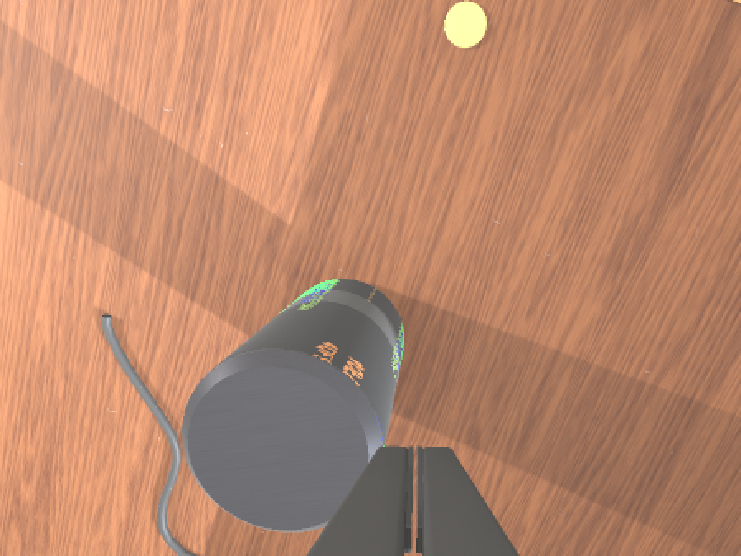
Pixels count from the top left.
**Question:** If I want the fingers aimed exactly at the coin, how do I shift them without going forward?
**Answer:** 2.3 centimeters right and 14.4 centimeters up

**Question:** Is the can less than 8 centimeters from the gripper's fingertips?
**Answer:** Yes

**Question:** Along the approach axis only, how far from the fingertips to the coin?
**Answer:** 14.1 centimeters

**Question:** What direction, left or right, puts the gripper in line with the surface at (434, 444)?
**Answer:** Right

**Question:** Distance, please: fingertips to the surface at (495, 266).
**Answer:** 15.3 centimeters

